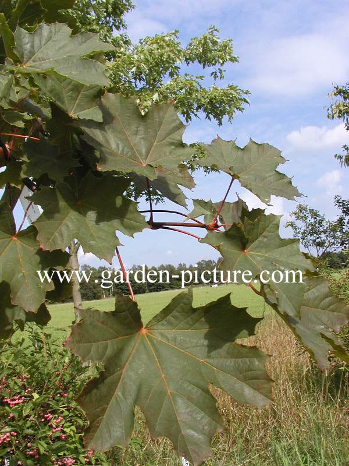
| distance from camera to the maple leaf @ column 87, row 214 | 30.7 inches |
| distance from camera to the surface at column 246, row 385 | 29.5 inches |
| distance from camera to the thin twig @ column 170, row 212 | 34.9 inches |
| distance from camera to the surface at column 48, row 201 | 30.0 inches |
